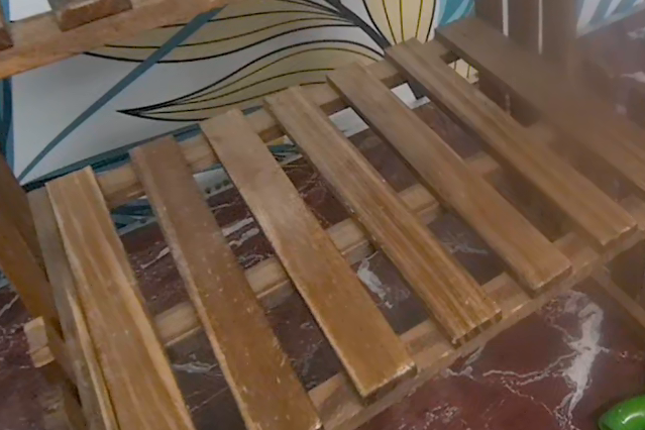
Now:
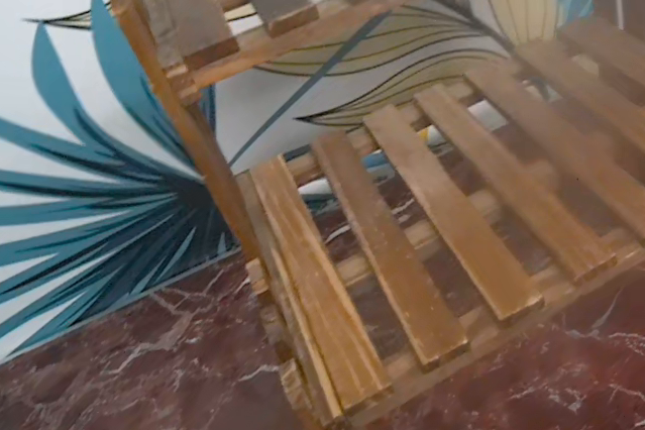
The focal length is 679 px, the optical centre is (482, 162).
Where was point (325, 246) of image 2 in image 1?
[141, 292]
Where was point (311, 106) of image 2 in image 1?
[141, 97]
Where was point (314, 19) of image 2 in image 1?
[124, 9]
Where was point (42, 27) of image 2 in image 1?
out of view
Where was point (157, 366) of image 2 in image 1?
out of view
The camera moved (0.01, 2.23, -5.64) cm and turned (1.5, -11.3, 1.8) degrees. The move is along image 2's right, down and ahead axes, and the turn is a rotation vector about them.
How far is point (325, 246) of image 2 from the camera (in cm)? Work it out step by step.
In image 1: (141, 292)
Lens distortion: small, but non-square pixels can throw off triangulation
Estimated depth ≈ 38.4 cm
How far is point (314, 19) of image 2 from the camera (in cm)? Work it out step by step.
In image 1: (124, 9)
Lens distortion: small, but non-square pixels can throw off triangulation
Estimated depth ≈ 32.9 cm
